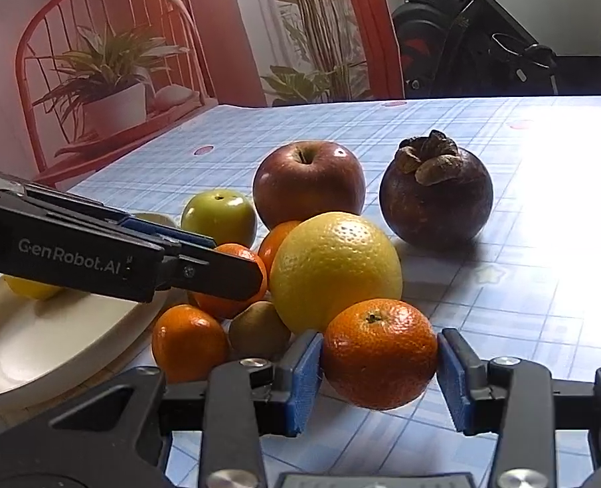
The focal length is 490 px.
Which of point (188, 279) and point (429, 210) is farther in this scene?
point (429, 210)

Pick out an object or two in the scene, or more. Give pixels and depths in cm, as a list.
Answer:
- small brown kiwi (259, 329): 20.6 cm

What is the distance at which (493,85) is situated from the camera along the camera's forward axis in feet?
3.587

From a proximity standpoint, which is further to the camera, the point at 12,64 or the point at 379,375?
the point at 12,64

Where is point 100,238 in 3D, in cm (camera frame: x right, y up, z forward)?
(-6.6, 0.1, 15.6)

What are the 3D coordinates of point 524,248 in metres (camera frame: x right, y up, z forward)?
(0.110, -0.003, 0.228)

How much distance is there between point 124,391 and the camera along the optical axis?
85mm

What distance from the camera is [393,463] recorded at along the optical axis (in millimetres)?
152

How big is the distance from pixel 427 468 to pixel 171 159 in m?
0.493

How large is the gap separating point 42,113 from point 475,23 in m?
1.000

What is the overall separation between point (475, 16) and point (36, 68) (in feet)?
3.261

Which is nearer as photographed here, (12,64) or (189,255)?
(189,255)

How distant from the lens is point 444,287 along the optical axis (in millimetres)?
226

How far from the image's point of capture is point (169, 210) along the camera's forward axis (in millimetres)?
423

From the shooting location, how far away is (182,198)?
0.441 metres

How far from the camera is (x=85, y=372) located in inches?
8.70

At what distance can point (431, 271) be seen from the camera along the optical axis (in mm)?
240

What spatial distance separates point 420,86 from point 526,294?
1191 millimetres
